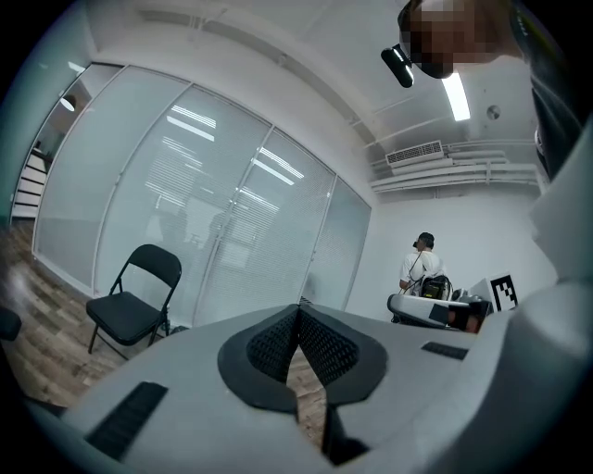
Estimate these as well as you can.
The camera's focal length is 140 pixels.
Prompt: What's the camera depth reading for the spot at (342, 168)?
Response: The depth is 2.06 meters.

Prompt: Depth to the spot at (385, 295), please.
Response: About 1.93 meters from the camera.

Prompt: How far back from the lens is the spot at (223, 220)?
Response: Around 1.23 meters.

Prompt: distance from camera to the spot at (235, 248)?
Response: The depth is 1.31 meters.

Prompt: how far apart the spot at (342, 168) and the spot at (235, 237)
Response: I'd say 1.88 meters.

Prompt: The spot at (235, 237) is less than 2 meters from camera, true? (Y/N)
Response: Y

Prompt: So is the spot at (269, 258) further from the camera than 3.6 meters, would you say? (Y/N)
Response: N

